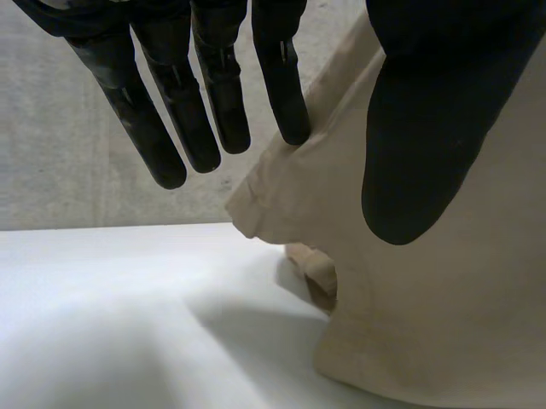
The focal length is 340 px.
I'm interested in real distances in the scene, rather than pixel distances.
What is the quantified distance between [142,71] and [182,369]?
1.569 feet

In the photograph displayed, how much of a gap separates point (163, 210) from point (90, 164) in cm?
13.6

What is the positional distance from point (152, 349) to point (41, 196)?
0.395 m

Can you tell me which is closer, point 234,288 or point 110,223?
point 234,288

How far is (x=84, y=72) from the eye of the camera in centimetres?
48.7

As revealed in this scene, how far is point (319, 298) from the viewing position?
0.312m

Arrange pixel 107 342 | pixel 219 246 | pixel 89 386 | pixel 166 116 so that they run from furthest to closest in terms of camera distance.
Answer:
pixel 166 116
pixel 219 246
pixel 107 342
pixel 89 386

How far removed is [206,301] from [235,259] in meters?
0.126

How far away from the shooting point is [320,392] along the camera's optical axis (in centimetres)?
18.6

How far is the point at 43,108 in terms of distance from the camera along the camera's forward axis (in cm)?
47.0

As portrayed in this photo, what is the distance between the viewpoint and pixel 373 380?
0.597 feet

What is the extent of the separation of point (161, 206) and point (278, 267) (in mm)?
282

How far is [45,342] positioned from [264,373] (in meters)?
0.141

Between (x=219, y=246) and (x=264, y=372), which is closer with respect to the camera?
(x=264, y=372)

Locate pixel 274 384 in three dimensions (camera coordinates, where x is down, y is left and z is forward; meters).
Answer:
(0.101, 0.000, 0.189)

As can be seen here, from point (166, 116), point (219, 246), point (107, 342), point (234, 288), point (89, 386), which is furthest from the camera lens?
point (166, 116)

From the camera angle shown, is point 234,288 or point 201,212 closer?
point 234,288

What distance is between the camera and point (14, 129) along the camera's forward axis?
457mm

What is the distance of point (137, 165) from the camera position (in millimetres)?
548

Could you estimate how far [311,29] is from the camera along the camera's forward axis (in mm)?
670

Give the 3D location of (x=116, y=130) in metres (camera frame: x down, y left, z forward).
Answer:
(-0.120, 0.247, 0.522)

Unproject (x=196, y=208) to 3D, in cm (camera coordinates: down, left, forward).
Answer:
(0.2, 14.1, 61.2)

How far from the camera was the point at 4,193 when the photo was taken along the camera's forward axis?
464 mm
